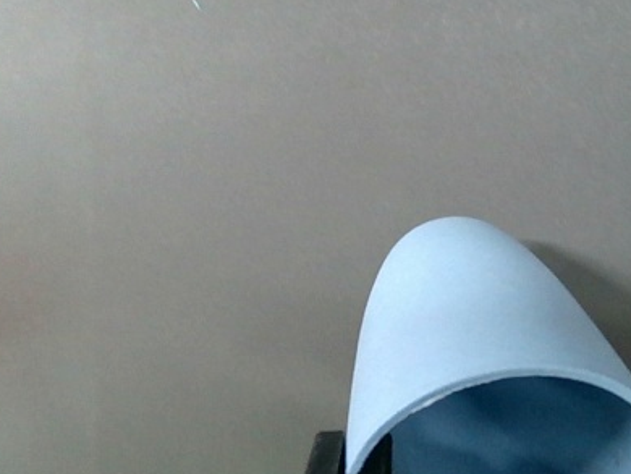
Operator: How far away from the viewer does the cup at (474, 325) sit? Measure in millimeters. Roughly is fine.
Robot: 136
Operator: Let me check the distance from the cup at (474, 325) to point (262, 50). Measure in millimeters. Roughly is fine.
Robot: 232
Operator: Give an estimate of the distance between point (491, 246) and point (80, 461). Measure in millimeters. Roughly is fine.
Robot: 449
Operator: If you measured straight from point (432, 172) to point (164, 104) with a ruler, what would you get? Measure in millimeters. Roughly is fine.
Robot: 205
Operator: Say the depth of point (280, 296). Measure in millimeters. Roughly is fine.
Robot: 331
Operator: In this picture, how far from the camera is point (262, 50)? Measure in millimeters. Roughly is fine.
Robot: 329
